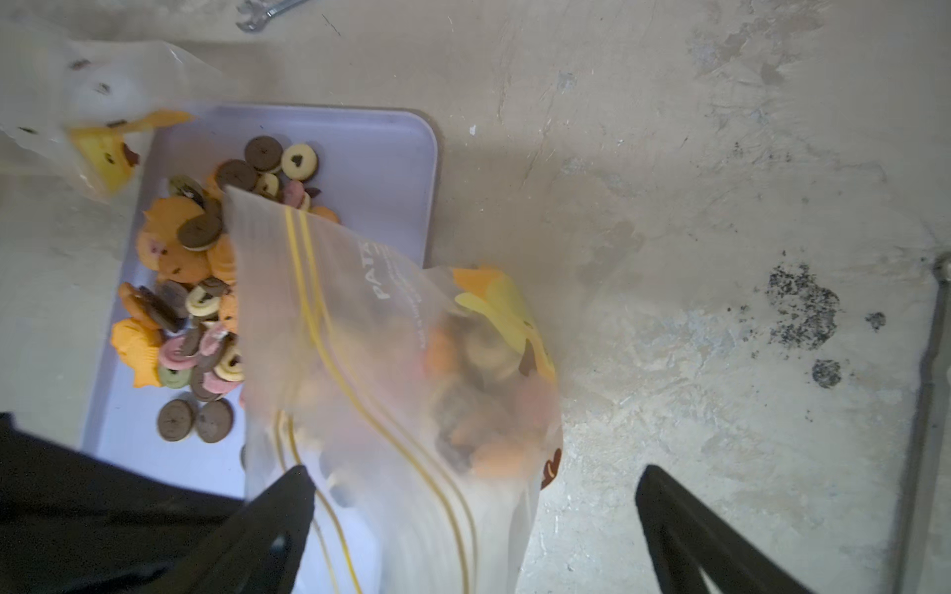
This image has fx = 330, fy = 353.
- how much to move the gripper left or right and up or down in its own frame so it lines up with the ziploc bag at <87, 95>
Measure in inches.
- Left by 9.6 in; up by 3.9 in.
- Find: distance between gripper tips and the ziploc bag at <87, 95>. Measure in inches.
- About 12.4 in.
